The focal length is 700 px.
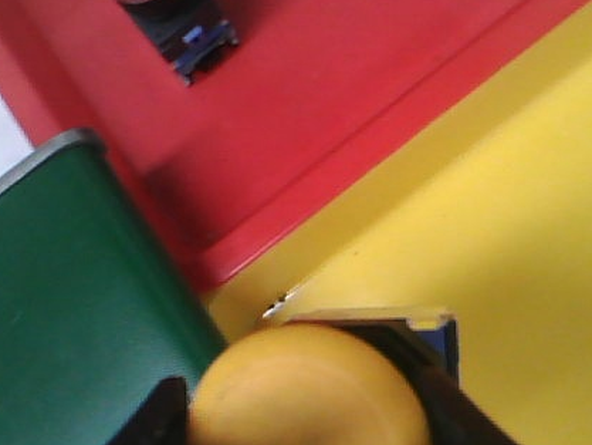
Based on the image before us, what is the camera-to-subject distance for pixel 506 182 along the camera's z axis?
0.895ft

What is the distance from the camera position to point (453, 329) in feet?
0.410

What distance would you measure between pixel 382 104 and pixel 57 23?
155 mm

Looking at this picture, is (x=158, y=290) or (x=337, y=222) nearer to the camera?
(x=158, y=290)

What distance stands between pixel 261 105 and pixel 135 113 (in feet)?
0.184

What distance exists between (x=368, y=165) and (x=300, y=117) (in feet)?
0.169

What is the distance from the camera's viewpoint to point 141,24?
0.884 feet

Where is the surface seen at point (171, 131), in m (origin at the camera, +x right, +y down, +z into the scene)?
(-0.053, -0.039, 0.300)

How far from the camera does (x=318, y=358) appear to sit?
95 mm

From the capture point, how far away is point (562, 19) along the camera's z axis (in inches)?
9.92

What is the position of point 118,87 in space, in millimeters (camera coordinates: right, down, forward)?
(-78, -59, 309)

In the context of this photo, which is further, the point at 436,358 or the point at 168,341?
the point at 168,341

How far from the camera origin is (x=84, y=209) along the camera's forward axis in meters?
0.226

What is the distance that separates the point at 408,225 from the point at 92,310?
12.5 cm

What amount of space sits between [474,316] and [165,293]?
0.118 meters

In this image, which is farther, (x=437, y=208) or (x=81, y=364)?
(x=437, y=208)

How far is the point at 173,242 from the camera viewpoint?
275mm

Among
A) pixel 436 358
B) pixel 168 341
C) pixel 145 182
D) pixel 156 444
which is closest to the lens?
pixel 156 444

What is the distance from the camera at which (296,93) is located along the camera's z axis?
0.294m

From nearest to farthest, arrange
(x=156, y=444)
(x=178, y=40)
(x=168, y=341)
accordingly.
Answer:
1. (x=156, y=444)
2. (x=168, y=341)
3. (x=178, y=40)

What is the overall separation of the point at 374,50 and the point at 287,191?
0.079 meters

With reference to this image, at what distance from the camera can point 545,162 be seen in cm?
27.2

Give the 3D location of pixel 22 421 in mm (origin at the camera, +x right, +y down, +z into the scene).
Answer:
(-84, 61, 213)
